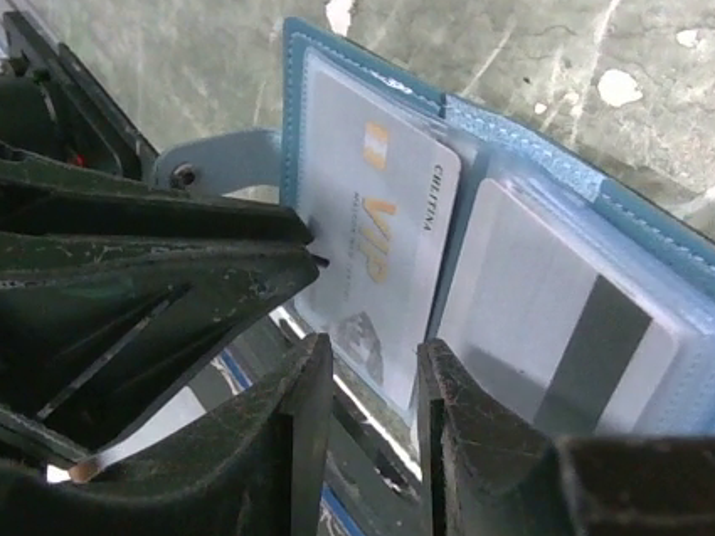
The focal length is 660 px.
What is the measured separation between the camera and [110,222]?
17.7cm

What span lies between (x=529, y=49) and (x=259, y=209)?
89mm

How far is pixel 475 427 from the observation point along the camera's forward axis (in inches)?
3.51

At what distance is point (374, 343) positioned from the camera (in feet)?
0.630

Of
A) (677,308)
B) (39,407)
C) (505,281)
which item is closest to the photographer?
(677,308)

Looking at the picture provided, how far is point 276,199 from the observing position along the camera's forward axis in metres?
0.233

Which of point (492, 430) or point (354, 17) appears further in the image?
point (354, 17)

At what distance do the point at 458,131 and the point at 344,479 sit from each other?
159mm

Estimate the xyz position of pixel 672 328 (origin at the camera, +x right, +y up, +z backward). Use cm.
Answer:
(5.1, -1.0, -10.4)

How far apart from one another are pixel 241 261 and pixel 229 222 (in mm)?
15

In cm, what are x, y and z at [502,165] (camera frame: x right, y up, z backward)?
(3.0, 2.1, -13.5)

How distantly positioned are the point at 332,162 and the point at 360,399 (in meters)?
0.088

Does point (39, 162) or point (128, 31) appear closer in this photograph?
point (39, 162)

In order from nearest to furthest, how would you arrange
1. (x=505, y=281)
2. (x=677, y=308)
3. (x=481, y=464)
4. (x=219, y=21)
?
1. (x=481, y=464)
2. (x=677, y=308)
3. (x=505, y=281)
4. (x=219, y=21)

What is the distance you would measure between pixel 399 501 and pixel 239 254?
106 mm

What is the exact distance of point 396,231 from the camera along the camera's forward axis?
0.547 feet

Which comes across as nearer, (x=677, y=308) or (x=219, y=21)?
(x=677, y=308)

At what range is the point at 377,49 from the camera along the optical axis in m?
0.170

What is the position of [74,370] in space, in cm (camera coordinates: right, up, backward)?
(-7.2, -2.6, -17.2)

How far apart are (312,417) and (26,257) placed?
76 millimetres

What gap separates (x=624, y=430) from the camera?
0.385 feet

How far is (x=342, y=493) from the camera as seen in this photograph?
259mm

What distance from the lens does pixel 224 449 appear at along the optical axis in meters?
0.084
